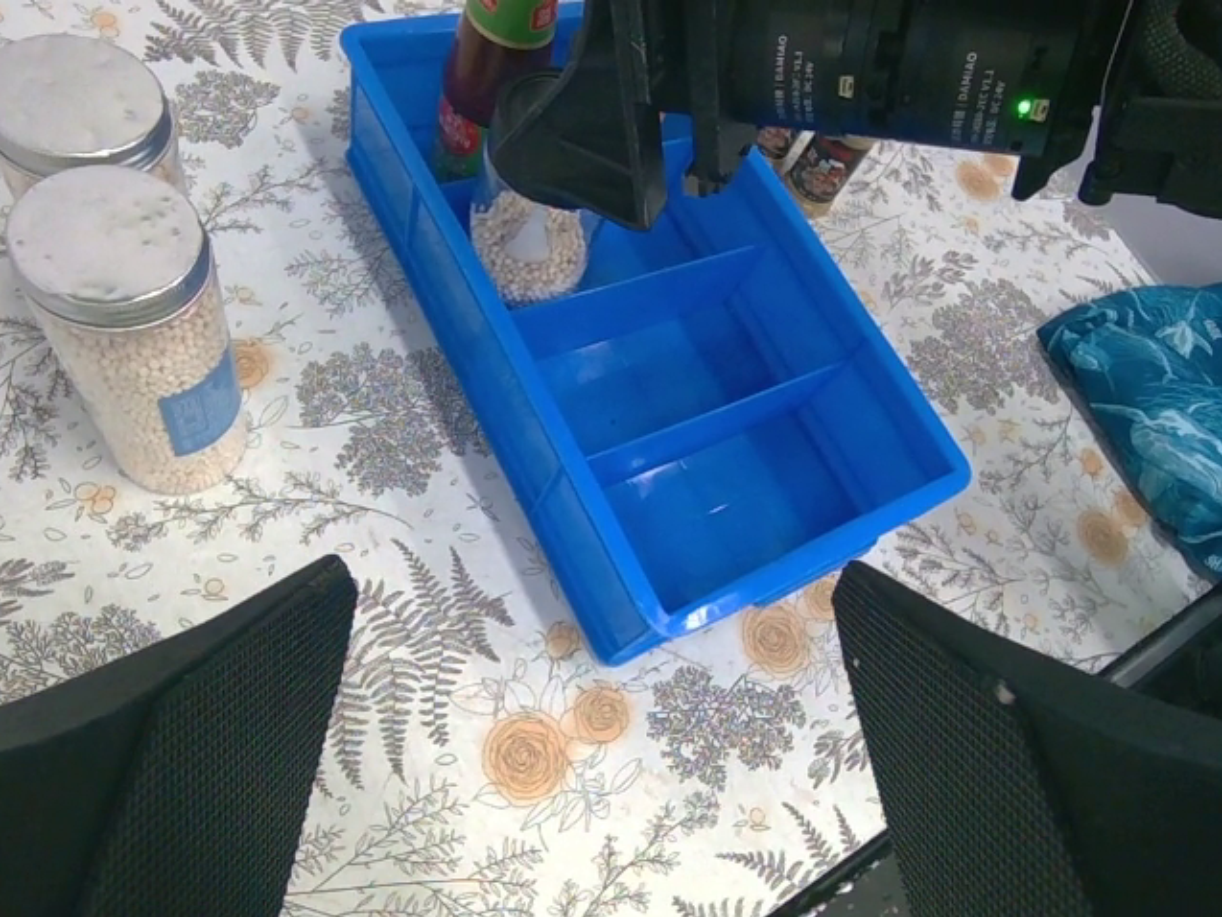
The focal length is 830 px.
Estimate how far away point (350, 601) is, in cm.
14.8
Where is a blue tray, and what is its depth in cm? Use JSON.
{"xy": [697, 363], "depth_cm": 49.4}
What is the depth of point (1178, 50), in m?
0.22
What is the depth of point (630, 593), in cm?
33.2
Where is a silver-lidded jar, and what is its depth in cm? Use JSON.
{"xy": [70, 100], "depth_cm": 27.6}
